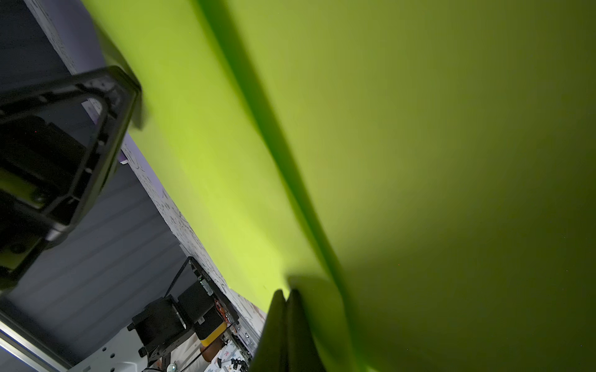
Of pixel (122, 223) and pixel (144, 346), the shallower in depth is pixel (144, 346).
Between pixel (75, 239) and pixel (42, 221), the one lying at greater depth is pixel (75, 239).
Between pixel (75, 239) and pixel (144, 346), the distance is 37.3 cm.
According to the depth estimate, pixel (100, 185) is 11.8 cm from the camera.
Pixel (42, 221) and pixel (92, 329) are 72.9 cm apart.
